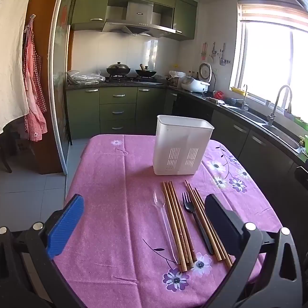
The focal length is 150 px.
Query: the depth at the white utensil holder seen at (x=180, y=147), in millimetres? Roughly is fine. Answer in JSON.
Result: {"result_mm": 366}
Query: Estimate depth: point (x=170, y=84). (in millimetres) Roughly is fine. Answer in JSON.
Result: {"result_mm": 1831}
Query: Which lies at a shorter distance from the camera: the black plastic fork seen at (x=195, y=217) or point (x=73, y=164)? Answer in JSON.
Result: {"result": "black plastic fork seen at (x=195, y=217)"}
